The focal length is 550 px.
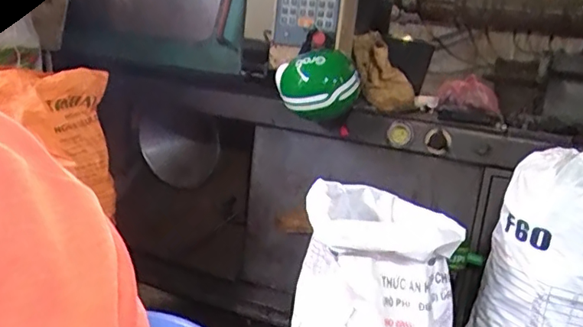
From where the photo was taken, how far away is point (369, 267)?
1.23 meters

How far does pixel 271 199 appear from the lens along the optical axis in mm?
1964

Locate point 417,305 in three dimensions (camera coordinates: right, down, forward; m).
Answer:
(0.282, 0.318, 1.233)

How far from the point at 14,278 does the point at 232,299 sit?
2034 mm

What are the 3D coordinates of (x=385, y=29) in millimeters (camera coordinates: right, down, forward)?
(436, -619, 2539)

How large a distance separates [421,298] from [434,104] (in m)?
1.09

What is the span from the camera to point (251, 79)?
2116 mm

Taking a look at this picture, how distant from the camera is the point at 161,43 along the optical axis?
84.92 inches

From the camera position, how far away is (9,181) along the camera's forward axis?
20.4 centimetres

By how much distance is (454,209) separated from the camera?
1.81 metres

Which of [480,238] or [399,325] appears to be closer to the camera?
[399,325]

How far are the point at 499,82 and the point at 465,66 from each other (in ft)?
0.78

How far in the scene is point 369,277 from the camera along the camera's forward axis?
1229 millimetres

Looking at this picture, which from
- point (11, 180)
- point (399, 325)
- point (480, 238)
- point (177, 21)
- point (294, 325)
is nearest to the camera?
point (11, 180)

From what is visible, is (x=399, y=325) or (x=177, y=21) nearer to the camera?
(x=399, y=325)

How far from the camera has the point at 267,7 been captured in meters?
2.88

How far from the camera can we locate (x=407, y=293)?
123.5 centimetres

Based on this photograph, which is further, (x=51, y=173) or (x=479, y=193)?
(x=479, y=193)

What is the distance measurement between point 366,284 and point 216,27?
44.41 inches

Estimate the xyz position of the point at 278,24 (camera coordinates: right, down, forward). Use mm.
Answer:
(-44, -485, 1914)

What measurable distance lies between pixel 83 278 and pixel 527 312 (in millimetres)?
1248

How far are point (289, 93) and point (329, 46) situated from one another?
0.20 m

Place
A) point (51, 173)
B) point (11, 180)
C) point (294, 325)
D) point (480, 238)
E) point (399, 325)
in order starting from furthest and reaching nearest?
point (480, 238), point (294, 325), point (399, 325), point (51, 173), point (11, 180)
